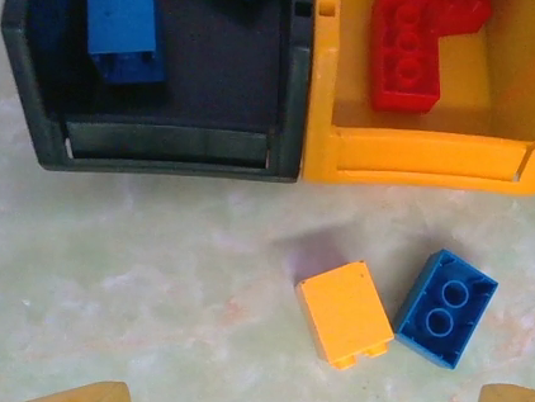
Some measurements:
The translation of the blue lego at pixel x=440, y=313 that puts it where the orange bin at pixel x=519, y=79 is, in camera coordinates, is 4 cm right, 12 cm up and 1 cm forward.
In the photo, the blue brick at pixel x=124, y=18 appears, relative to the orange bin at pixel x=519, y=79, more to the left.
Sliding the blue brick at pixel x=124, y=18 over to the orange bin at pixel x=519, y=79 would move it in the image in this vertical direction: down.
